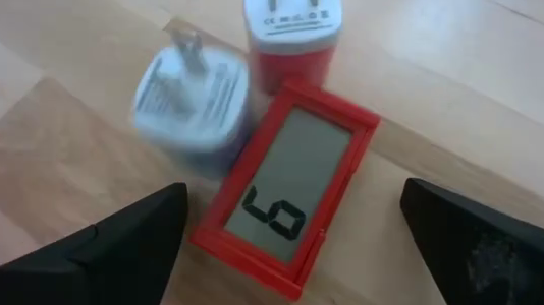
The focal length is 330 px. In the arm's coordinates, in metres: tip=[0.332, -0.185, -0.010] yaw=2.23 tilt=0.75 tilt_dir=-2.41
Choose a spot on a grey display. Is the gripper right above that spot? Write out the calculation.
Grey display: pixel (273, 212)
Spot straight below the gripper: (300, 192)
Gap right in the image ≈ -0.009 m
Gap up in the image ≈ -0.008 m
Image right, in the arm's axes = (cos(yaw), sin(yaw)) = (cos(2.23), sin(2.23)) = (-0.612, 0.790)
Image up, in the arm's axes = (-sin(yaw), cos(yaw)) = (-0.790, -0.612)
Move = gap right * image right + gap up * image up = -0.009 * (-0.612, 0.790) + (-0.008) * (-0.790, -0.612) = (0.012, -0.002) m
Goal = tip + move = (0.332, -0.185) + (0.012, -0.002) = (0.344, -0.187) m
Length of the move = sqrt(0.012^2 + (-0.002)^2) = 0.012 m
Lined up (within 0.02 m)? 0.012 < 0.02, so yes
